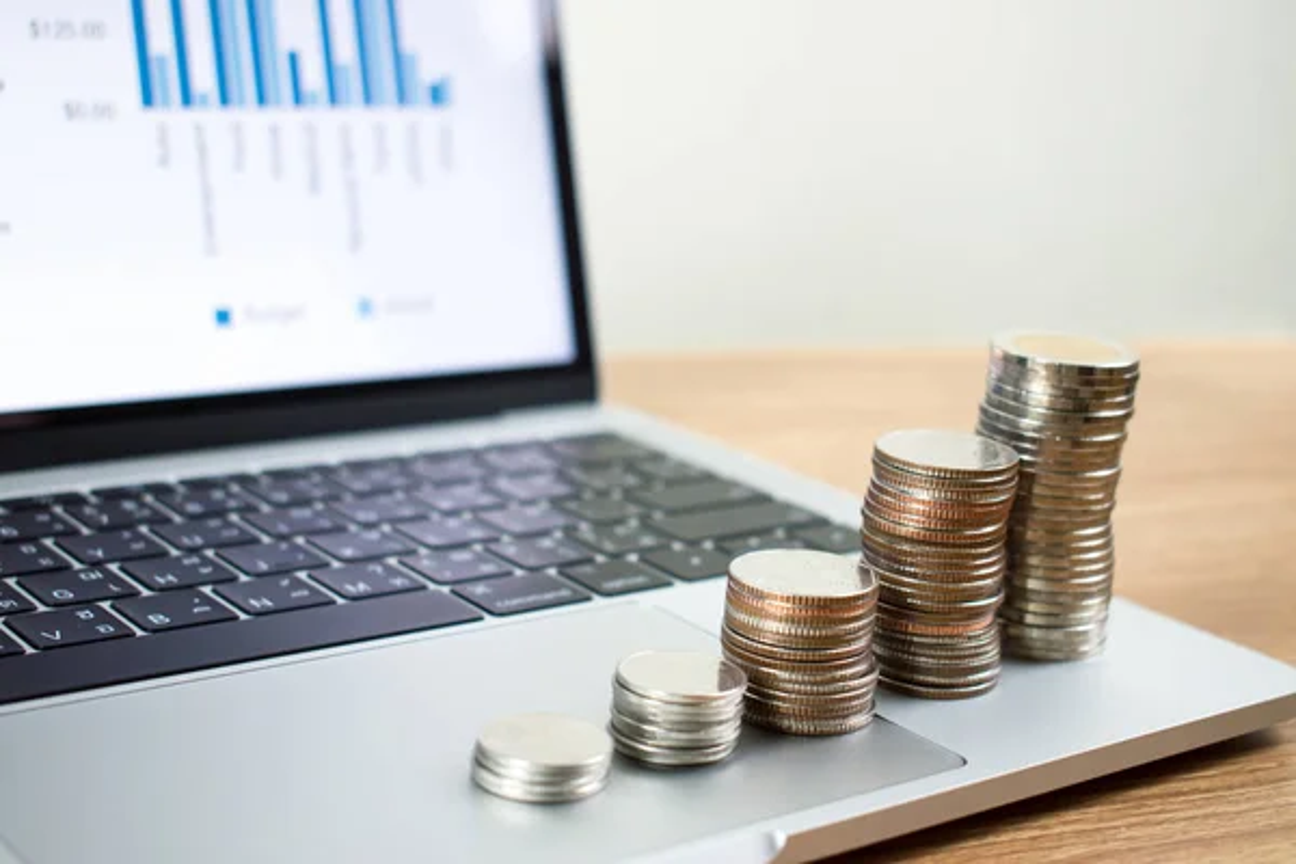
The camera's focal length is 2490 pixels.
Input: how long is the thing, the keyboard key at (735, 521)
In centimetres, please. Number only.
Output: 3.3
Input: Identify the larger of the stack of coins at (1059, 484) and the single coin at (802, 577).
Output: stack of coins
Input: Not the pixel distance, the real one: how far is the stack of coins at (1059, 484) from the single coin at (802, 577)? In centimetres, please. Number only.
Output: 5.2
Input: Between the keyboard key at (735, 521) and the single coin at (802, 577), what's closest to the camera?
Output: single coin
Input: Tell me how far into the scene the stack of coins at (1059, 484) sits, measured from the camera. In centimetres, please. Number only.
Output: 41.5
